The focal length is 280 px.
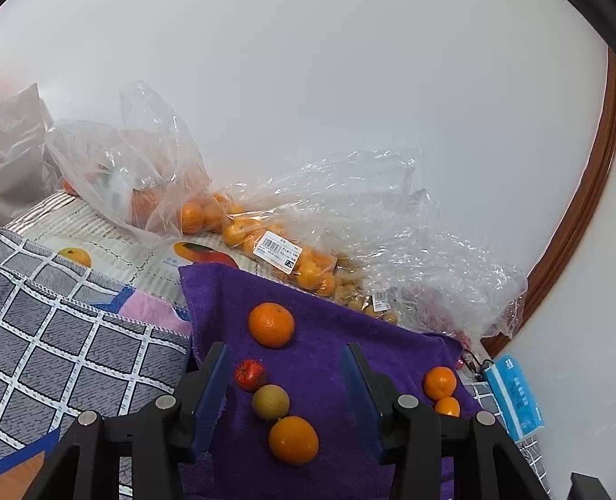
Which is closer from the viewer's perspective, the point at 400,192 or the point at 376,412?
the point at 376,412

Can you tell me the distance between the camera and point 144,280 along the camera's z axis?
0.732 ft

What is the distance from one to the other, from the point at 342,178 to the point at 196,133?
22.2 cm

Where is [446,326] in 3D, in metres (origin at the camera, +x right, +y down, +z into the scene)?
(0.226, 0.116, 0.391)

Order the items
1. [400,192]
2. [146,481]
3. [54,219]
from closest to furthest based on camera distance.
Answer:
1. [146,481]
2. [54,219]
3. [400,192]

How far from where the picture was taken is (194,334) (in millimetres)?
163

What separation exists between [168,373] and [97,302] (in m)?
0.087

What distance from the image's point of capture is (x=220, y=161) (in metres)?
0.384

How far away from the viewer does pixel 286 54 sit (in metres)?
0.325

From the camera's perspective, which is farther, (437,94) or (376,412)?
(437,94)

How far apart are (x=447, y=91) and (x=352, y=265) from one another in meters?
0.339

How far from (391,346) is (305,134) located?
0.316m

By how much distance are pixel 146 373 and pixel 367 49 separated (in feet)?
1.550

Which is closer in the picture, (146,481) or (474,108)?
(146,481)

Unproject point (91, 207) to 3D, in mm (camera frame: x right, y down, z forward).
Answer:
(-266, -61, 262)

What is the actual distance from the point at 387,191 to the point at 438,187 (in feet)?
0.478

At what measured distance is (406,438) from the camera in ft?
0.193

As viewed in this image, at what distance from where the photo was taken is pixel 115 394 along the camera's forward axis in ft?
0.407

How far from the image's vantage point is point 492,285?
28.6 cm

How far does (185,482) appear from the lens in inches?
3.19

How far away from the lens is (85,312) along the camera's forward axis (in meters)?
0.158

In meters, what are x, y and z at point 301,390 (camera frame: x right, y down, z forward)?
(-0.004, 0.117, 0.209)

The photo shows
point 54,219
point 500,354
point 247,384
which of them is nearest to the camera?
point 247,384
